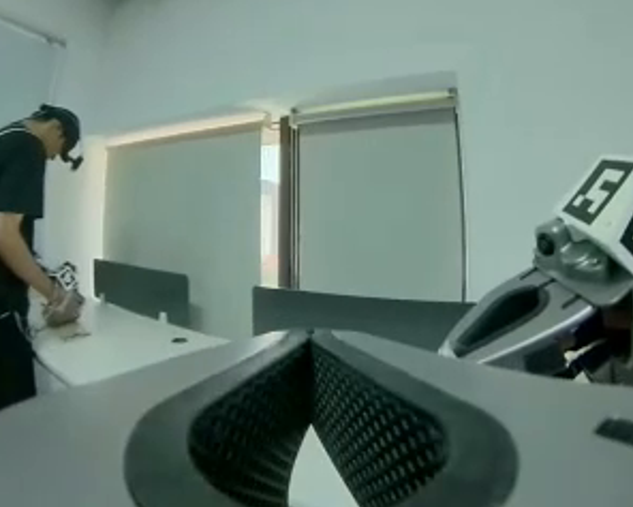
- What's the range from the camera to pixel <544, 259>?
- Pixel <544, 259> sits about 22.1 cm away.
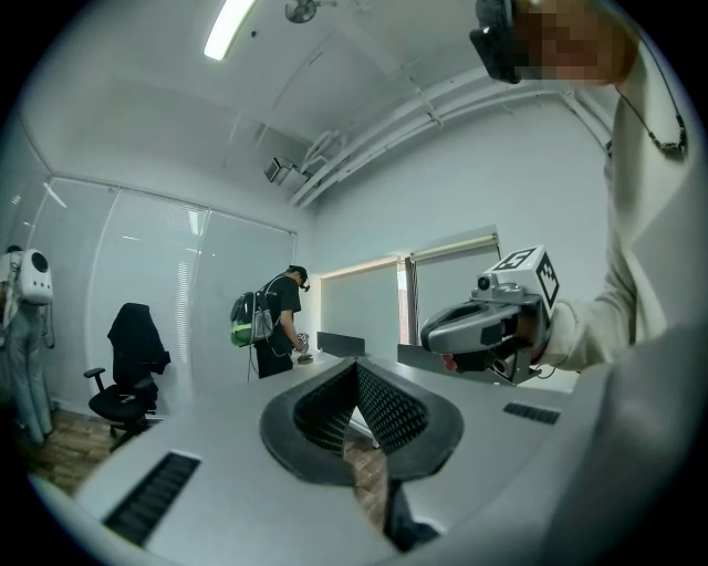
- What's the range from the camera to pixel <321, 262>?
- Pixel <321, 262> sits about 221.0 cm away.
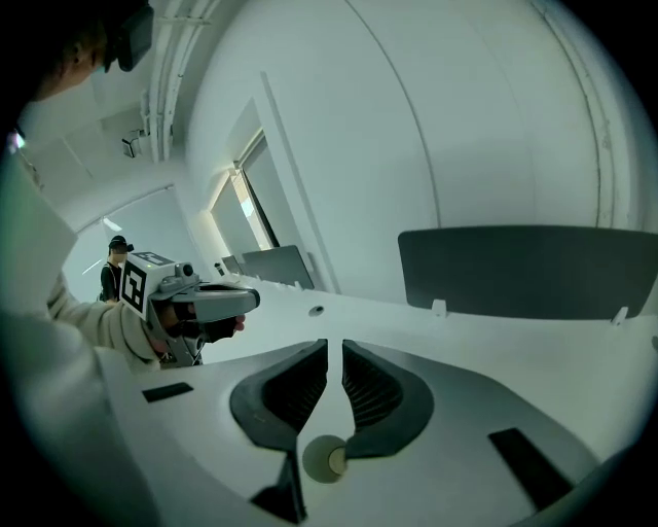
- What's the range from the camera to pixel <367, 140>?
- Pixel <367, 140> sits about 38.6 cm away.
